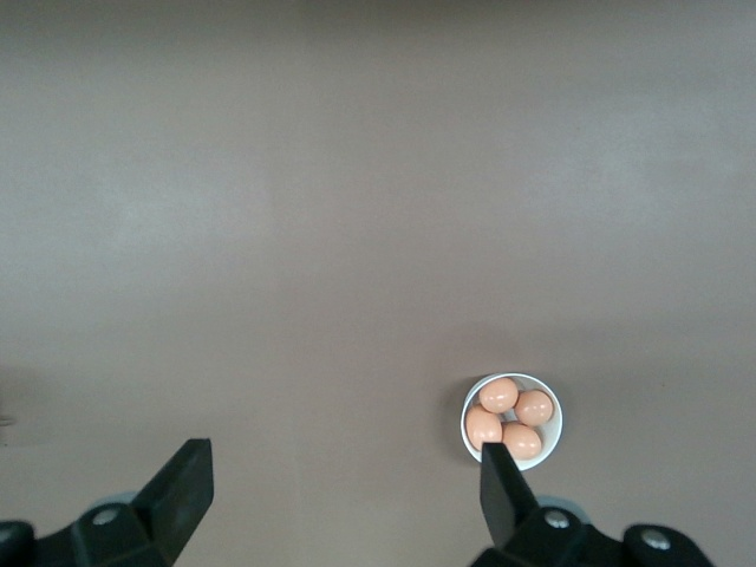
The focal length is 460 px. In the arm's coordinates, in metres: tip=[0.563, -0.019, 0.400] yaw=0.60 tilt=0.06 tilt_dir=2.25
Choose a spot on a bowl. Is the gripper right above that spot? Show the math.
Bowl: at (549, 431)
Where the gripper would land: (370, 315)
Offset right in the picture ≈ 0.209 m
Offset up in the picture ≈ -0.133 m
Picture right, in the arm's axes = (cos(yaw), sin(yaw)) = (cos(0.60), sin(0.60)) = (0.825, 0.565)
Picture up, in the arm's axes = (-sin(yaw), cos(yaw)) = (-0.565, 0.825)
Move = offset right * picture right + offset up * picture up = 0.209 * (0.825, 0.565) + (-0.133) * (-0.565, 0.825) = (0.248, 0.008) m
New position = tip + move = (0.563, -0.019) + (0.248, 0.008) = (0.811, -0.011) m
Distance to move = sqrt(0.248^2 + 0.008^2) = 0.248 m
Lined up (within 0.02 m)? 0.248 >= 0.02, so no
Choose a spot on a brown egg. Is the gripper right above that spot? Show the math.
Brown egg: at (481, 424)
Where the gripper would land: (370, 315)
Offset right in the picture ≈ 0.128 m
Offset up in the picture ≈ -0.123 m
Picture right, in the arm's axes = (cos(yaw), sin(yaw)) = (cos(0.60), sin(0.60)) = (0.825, 0.565)
Picture up, in the arm's axes = (-sin(yaw), cos(yaw)) = (-0.565, 0.825)
Move = offset right * picture right + offset up * picture up = 0.128 * (0.825, 0.565) + (-0.123) * (-0.565, 0.825) = (0.175, -0.029) m
New position = tip + move = (0.563, -0.019) + (0.175, -0.029) = (0.738, -0.048) m
Distance to move = sqrt(0.175^2 + (-0.029)^2) = 0.177 m
Lined up (within 0.02 m)? 0.177 >= 0.02, so no
